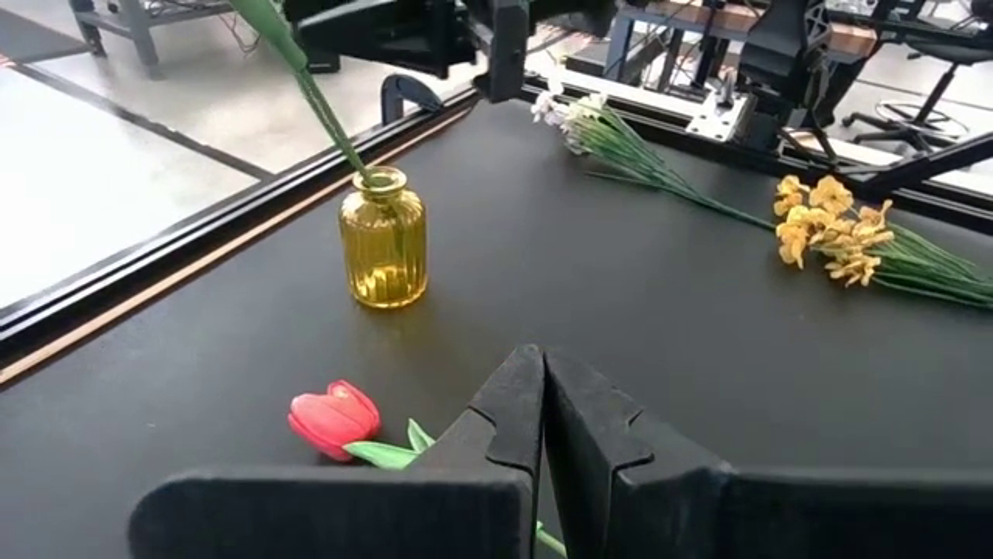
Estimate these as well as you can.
1. How wide do my fingers need to spread to hold the vase?
(A) 0.057 metres
(B) 0.030 metres
(C) 0.016 metres
(A) 0.057 metres
2. Set the gripper width for the red tulip: how wide is it?
(A) 0.065 metres
(B) 0.041 metres
(B) 0.041 metres
3. how far apart the vase @ [380, 215] and the red tulip @ [332, 418]
(A) 0.138 metres
(B) 0.067 metres
(A) 0.138 metres
4. What is the depth value of the red tulip?
(A) 0.423 metres
(B) 0.274 metres
(B) 0.274 metres
5. What's the z-distance of the vase from the camera?
(A) 0.933 metres
(B) 0.342 metres
(C) 0.565 metres
(D) 1.543 metres
(B) 0.342 metres
6. Let me know the length of the vase.
(A) 0.028 metres
(B) 0.043 metres
(C) 0.101 metres
(D) 0.066 metres
(C) 0.101 metres
